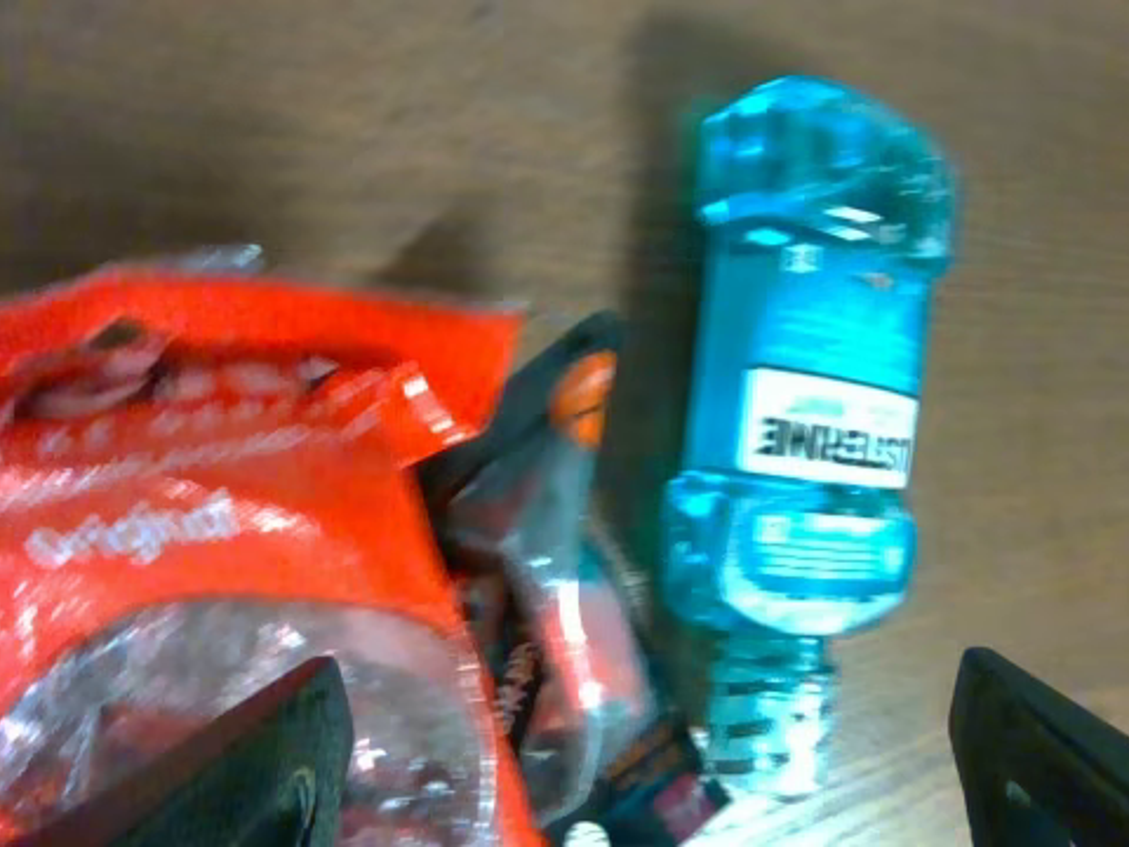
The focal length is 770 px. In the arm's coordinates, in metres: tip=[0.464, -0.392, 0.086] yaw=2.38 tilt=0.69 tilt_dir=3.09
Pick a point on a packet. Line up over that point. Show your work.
Packet: pixel (165, 419)
Going straight down, the gripper lands at: (489, 594)
Error right in the image ≈ -0.052 m
Error up in the image ≈ 0.033 m
Image right, in the arm's axes = (cos(yaw), sin(yaw)) = (cos(2.38), sin(2.38)) = (-0.724, 0.690)
Image up, in the arm's axes = (-sin(yaw), cos(yaw)) = (-0.690, -0.724)
Move = error right · image right + error up · image up = -0.052 · (-0.724, 0.690) + 0.033 · (-0.690, -0.724) = (0.015, -0.060) m
Goal = tip + move = (0.464, -0.392) + (0.015, -0.060) = (0.479, -0.452) m
Distance to move = √(0.015² + (-0.060)²) = 0.062 m
Already lined up (within 0.02 m)? 0.062 ≥ 0.02, so no
